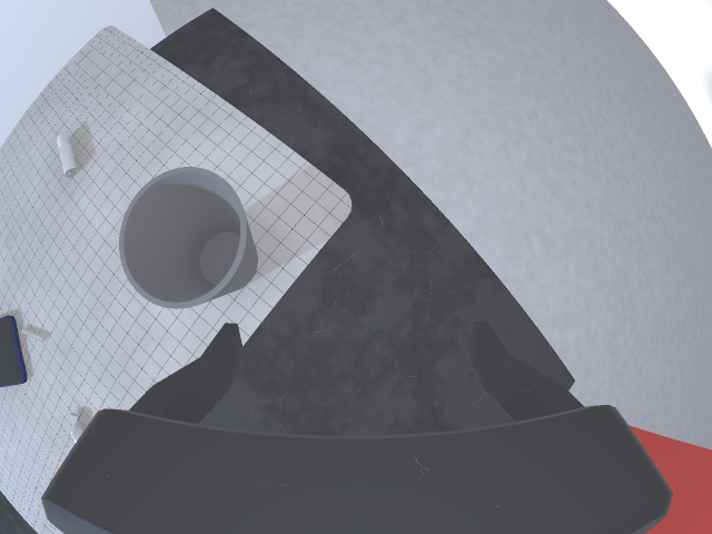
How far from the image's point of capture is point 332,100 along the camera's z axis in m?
1.240

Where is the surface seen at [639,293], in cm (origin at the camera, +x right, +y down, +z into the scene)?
(169.2, 15.6, 140.7)

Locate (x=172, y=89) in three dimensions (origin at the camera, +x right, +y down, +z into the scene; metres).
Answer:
(-0.174, -0.168, 0.241)

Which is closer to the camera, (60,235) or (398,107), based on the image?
(60,235)

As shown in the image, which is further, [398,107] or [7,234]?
[398,107]

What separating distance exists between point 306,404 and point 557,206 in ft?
5.163

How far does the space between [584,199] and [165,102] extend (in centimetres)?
181.7

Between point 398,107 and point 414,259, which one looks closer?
point 414,259

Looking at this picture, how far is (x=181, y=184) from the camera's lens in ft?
0.493

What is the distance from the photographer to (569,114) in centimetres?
145.1

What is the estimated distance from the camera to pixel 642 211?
1.481 m

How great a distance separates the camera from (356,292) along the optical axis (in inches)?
9.71

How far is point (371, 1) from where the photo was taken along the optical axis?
1343 millimetres

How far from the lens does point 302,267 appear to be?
0.242m

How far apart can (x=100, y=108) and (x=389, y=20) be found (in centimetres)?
164.1

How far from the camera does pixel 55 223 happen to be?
8.32 inches

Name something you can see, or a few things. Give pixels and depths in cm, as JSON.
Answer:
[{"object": "battery", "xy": [67, 155], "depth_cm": 20.7}, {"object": "cup", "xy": [187, 239], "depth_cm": 20.1}]

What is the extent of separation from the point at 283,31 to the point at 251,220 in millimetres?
1519
